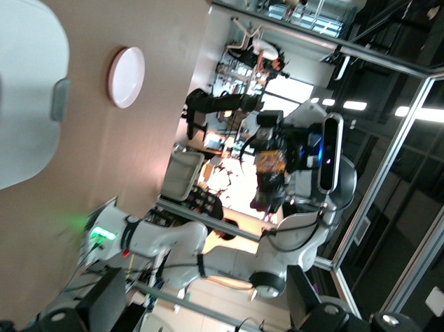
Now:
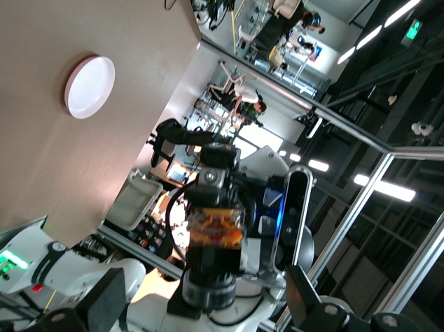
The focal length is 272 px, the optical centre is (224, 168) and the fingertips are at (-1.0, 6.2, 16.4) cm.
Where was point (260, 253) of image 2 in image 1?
[311, 182]
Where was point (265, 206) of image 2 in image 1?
[310, 146]
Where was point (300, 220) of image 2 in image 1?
[335, 153]
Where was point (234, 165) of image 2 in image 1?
[277, 123]
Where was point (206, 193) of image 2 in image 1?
[261, 144]
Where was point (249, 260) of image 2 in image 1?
[302, 186]
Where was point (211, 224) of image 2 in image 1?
[266, 160]
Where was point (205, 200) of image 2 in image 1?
[261, 147]
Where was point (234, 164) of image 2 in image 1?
[278, 122]
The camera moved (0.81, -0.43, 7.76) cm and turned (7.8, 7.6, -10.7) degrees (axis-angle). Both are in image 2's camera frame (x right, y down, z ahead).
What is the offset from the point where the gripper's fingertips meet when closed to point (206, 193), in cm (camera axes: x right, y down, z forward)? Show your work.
In image 1: (261, 144)
Lens distortion: small, but the parallax is too slight for a reliable depth
Depth ≈ 20.2 cm
Right of the camera = (x - centre x) × depth / focal length = (206 - 224) × 20.2 / 272 = -1.3 cm
Down from the camera = (y - centre y) × depth / focal length = (193 - 168) × 20.2 / 272 = 1.9 cm
From the fingertips = (right, down, depth) - fingertips = (-1.3, 1.9, 20.2) - (-1.0, 6.2, 16.4) = (-0.3, -4.3, 3.8) cm
Between the fingers? no
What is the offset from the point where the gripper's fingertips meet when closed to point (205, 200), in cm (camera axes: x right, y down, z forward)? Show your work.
In image 1: (261, 147)
Lens distortion: small, but the parallax is too slight for a reliable depth
Depth ≈ 20.1 cm
Right of the camera = (x - centre x) × depth / focal length = (205 - 224) × 20.1 / 272 = -1.4 cm
Down from the camera = (y - centre y) × depth / focal length = (200 - 168) × 20.1 / 272 = 2.4 cm
From the fingertips = (right, down, depth) - fingertips = (-1.4, 2.4, 20.1) - (-1.0, 6.2, 16.4) = (-0.4, -3.8, 3.7) cm
Between the fingers? no
